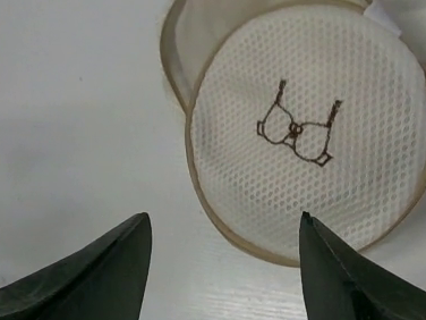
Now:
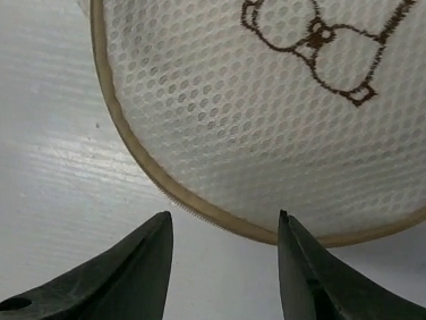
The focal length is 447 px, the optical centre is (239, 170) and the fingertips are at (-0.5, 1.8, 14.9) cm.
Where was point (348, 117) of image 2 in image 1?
[317, 174]
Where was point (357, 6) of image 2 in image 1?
[311, 111]
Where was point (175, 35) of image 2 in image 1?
[226, 147]
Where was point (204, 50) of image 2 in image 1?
[240, 152]
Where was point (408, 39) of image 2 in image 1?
[343, 122]
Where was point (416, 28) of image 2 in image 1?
[346, 116]
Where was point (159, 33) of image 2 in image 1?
[219, 148]
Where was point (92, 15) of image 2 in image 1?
[186, 143]
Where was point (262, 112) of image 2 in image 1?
[271, 180]
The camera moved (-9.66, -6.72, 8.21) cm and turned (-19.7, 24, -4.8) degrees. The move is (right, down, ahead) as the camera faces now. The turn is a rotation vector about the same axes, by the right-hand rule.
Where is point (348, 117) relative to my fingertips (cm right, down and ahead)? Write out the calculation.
Same point in image 1: (317, 174)
Lens distortion: small
With the camera's turn undone = (317, 174) rotated by (19.7, -24, 4.8) degrees = (130, 10)
Parallax in x = 130 - 348 = -218 px
Pixels from centre = 130 - 239 = -109 px
Depth = (focal length * move right - pixels from centre * move ahead) / parallax = (447 * (-9.66) - (-109) * 8.21) / (-218) = (-4318.02 - (-894.89)) / (-218) = -3423.13 / (-218) = 15.7 cm
Right of the camera = (x - centre x) * depth / focal length = (348 - 239) * 15.7 / 447 = 3.8 cm
Down from the camera = (y - centre y) * depth / focal length = (117 - 170) * 15.7 / 447 = -1.9 cm
From the fingertips = (right, down, depth) - fingertips = (3.8, -1.9, 15.7) - (-0.5, 1.8, 14.9) = (4.3, -3.7, 0.8) cm
If I closed now, would that point be between the fingertips? no
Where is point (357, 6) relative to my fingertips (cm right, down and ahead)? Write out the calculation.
Same point in image 1: (311, 111)
Lens distortion: small
With the camera's turn undone = (311, 111) rotated by (19.7, -24, 4.8) degrees = (129, -66)
Parallax in x = 129 - 357 = -228 px
Pixels from centre = 129 - 239 = -110 px
Depth = (focal length * move right - pixels from centre * move ahead) / parallax = (447 * (-9.66) - (-110) * 8.21) / (-228) = (-4318.02 - (-903.1)) / (-228) = -3414.92 / (-228) = 15.0 cm
Right of the camera = (x - centre x) * depth / focal length = (357 - 239) * 15.0 / 447 = 4.0 cm
Down from the camera = (y - centre y) * depth / focal length = (6 - 170) * 15.0 / 447 = -5.5 cm
From the fingertips = (right, down, depth) - fingertips = (4.0, -5.5, 15.0) - (-0.5, 1.8, 14.9) = (4.5, -7.3, 0.1) cm
If I closed now, would that point be between the fingertips? no
